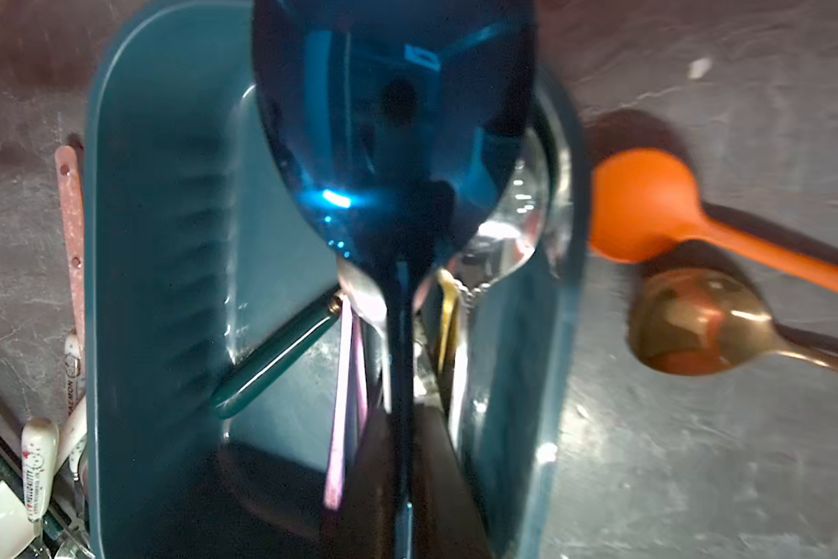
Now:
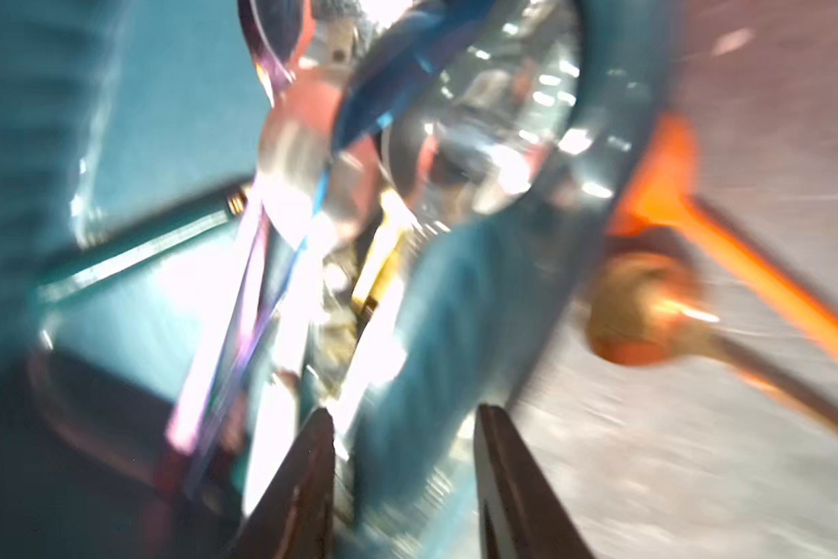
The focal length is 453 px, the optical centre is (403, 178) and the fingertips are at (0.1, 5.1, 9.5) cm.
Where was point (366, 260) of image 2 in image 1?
[439, 328]
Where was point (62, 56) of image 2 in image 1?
[203, 229]
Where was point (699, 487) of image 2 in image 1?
[822, 485]
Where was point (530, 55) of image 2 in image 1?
[500, 167]
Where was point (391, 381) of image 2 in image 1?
[483, 421]
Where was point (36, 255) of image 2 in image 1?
[210, 371]
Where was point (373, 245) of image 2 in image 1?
[442, 316]
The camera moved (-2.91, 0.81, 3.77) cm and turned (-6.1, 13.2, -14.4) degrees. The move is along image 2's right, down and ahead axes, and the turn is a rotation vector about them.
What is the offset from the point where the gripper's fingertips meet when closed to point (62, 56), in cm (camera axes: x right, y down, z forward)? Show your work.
In image 1: (203, 229)
Lens distortion: small, but non-square pixels can throw off triangulation
Estimated depth ≈ 14.2 cm
Right of the camera ≈ -10.7 cm
Down from the camera ≈ -3.5 cm
Offset = (right, down, depth) - fingertips = (-10.7, -3.5, 14.2) - (0.1, 5.1, 9.5) = (-10.8, -8.6, 4.7) cm
Between the fingers? no
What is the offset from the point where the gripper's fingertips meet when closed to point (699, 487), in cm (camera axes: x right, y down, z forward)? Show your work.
In image 1: (822, 485)
Lens distortion: small
Corrected for the turn = (822, 485) rotated by (6.1, -13.2, 14.4) degrees = (580, 447)
Shift in x = 580 - 699 = -119 px
Pixels from centre = 580 - 403 = 177 px
Depth = (focal length * move right - pixels from centre * move ahead) / shift = (453 * (-2.91) - 177 * 3.77) / (-119) = (-1318.23 - 667.29) / (-119) = -1985.52 / (-119) = 16.7 cm
Right of the camera ≈ 10.9 cm
Down from the camera ≈ 10.7 cm
Offset = (right, down, depth) - fingertips = (10.9, 10.7, 16.7) - (0.1, 5.1, 9.5) = (10.8, 5.6, 7.2) cm
Between the fingers? no
